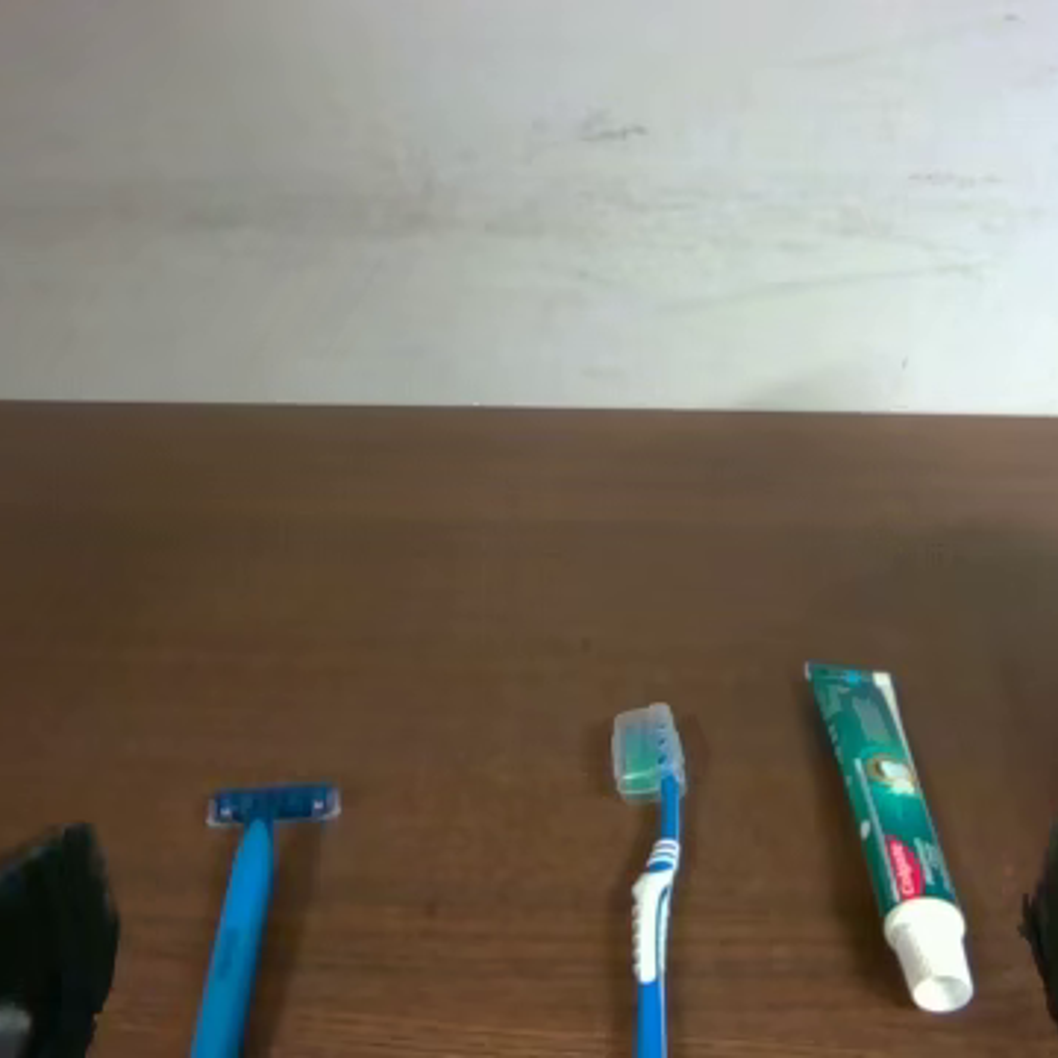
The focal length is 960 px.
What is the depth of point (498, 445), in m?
0.587
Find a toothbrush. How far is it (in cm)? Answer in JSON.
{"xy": [648, 747], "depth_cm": 34.1}
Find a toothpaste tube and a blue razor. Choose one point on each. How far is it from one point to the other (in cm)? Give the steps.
Toothpaste tube: at (856, 700), depth ≈ 35.6 cm
Blue razor: at (257, 806), depth ≈ 32.6 cm
Gap across the image ≈ 21.6 cm
Depth gap = 35.6 − 32.6 = 3.0 cm
Total distance = √(gap across the image² + depth gap²) = √(21.6² + 3.0²) = 21.8 cm
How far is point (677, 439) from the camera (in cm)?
59.2
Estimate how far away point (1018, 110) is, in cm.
52.6
